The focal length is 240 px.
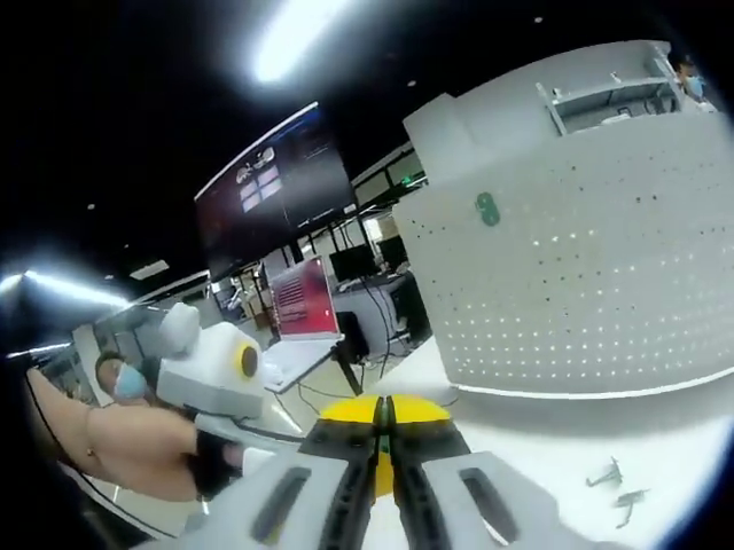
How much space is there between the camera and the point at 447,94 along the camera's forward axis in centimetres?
224.9

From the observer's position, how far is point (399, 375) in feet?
1.914

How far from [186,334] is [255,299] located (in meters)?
4.547

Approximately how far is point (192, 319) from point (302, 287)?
2.039 feet

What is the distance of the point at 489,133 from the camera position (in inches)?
85.77

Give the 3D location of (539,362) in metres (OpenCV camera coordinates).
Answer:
(0.243, 0.126, 0.301)

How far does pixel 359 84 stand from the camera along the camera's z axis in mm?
1895

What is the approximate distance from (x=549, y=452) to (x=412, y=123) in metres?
3.326

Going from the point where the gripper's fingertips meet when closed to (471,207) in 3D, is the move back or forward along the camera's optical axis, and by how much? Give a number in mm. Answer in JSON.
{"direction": "forward", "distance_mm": 179}

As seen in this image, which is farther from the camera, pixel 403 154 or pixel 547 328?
pixel 403 154

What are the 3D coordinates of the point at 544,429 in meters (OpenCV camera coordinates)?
(0.238, 0.217, 0.245)

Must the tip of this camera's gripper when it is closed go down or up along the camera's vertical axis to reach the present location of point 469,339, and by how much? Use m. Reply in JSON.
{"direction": "down", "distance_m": 0.044}

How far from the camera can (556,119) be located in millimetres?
1247

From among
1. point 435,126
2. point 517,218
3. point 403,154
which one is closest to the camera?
point 517,218

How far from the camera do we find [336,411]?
84 mm

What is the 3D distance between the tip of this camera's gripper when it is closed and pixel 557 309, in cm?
26.3

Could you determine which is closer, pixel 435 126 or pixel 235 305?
pixel 435 126

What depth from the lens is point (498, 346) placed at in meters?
0.348

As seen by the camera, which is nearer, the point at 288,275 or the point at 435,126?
the point at 288,275

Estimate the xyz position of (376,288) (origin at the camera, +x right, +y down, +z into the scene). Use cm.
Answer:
(-4.8, 6.9, 240.7)

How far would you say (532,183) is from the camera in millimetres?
236

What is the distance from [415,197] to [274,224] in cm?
43.5

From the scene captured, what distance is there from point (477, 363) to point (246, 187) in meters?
0.764

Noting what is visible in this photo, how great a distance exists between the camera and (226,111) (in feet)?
5.192

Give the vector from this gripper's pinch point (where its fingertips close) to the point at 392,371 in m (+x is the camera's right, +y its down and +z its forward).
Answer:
(0.018, 0.186, 0.485)

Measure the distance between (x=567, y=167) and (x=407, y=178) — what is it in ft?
12.342

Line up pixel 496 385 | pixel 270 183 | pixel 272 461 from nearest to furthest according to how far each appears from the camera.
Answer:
pixel 272 461 → pixel 496 385 → pixel 270 183
